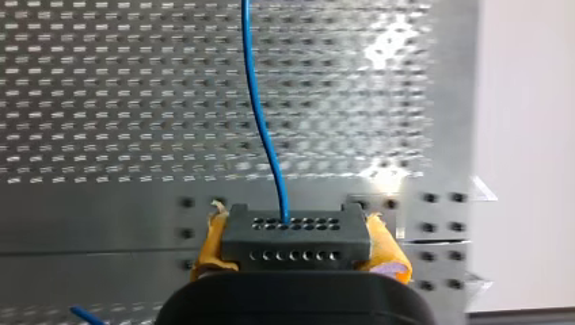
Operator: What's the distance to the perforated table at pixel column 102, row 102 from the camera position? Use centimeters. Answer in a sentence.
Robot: The range from the camera to the perforated table at pixel column 102, row 102 is 38.1 cm.
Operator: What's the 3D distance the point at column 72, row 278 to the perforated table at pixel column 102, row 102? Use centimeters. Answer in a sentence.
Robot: The point at column 72, row 278 and the perforated table at pixel column 102, row 102 are 16.9 cm apart.
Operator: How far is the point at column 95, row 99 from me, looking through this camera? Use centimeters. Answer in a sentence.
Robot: Along the camera's viewing axis, the point at column 95, row 99 is 38.1 cm out.
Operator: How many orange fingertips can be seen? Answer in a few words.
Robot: Two orange fingertips
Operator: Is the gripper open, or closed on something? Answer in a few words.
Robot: Closed on a black block
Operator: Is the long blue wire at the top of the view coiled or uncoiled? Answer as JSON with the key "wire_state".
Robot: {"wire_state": "uncoiled"}
